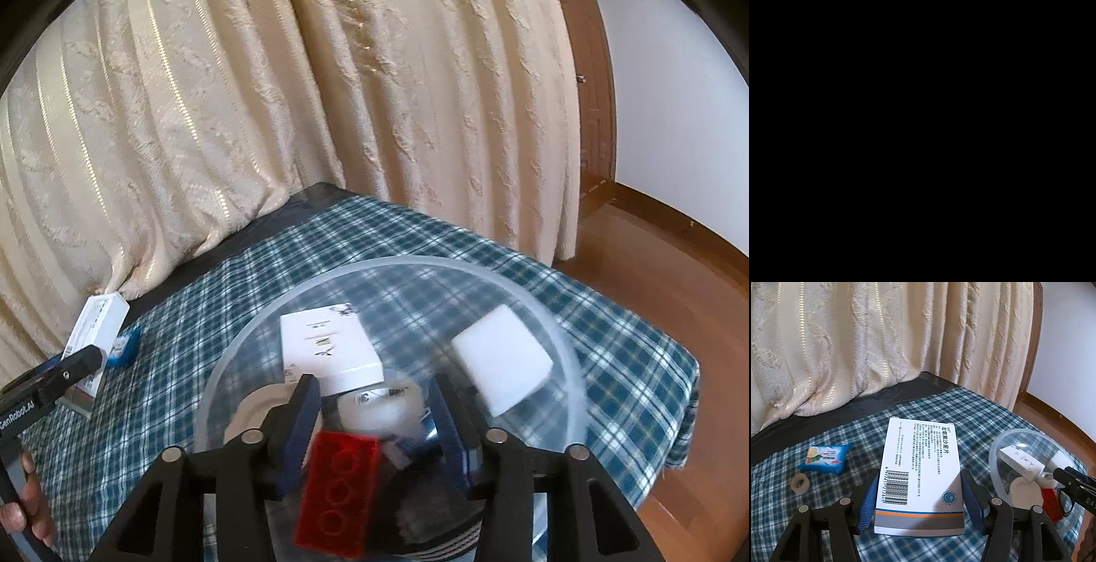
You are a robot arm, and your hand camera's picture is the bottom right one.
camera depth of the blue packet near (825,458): 8.2 in
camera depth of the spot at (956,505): 3.7 in
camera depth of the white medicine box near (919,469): 4.3 in
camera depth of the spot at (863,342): 12.0 in
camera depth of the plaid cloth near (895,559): 4.6 in
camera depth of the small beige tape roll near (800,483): 6.8 in
